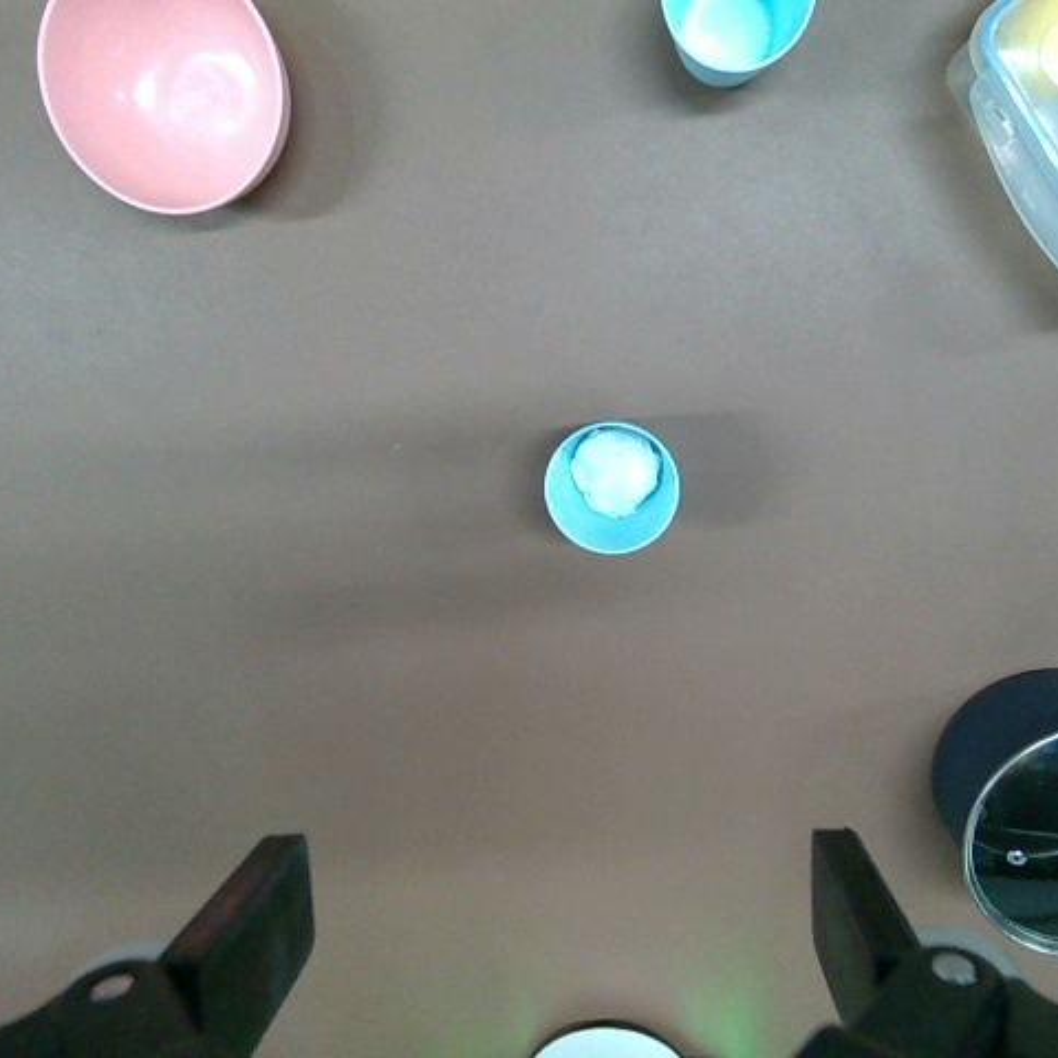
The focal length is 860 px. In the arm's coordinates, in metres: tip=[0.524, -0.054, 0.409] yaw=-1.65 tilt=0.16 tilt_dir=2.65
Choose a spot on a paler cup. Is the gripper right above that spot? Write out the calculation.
Paler cup: at (613, 486)
Spot straight below the gripper: (636, 466)
Error right in the image ≈ -0.014 m
Error up in the image ≈ -0.013 m
Image right, in the arm's axes = (cos(yaw), sin(yaw)) = (cos(-1.65), sin(-1.65)) = (-0.079, -0.997)
Image up, in the arm's axes = (-sin(yaw), cos(yaw)) = (0.997, -0.079)
Move = error right * image right + error up * image up = -0.014 * (-0.079, -0.997) + (-0.013) * (0.997, -0.079) = (-0.012, 0.015) m
Target = tip + move = (0.524, -0.054) + (-0.012, 0.015) = (0.512, -0.039) m
Length of the move = sqrt((-0.012)^2 + 0.015^2) = 0.019 m
Lined up (within 0.02 m)? 0.019 < 0.02, so yes
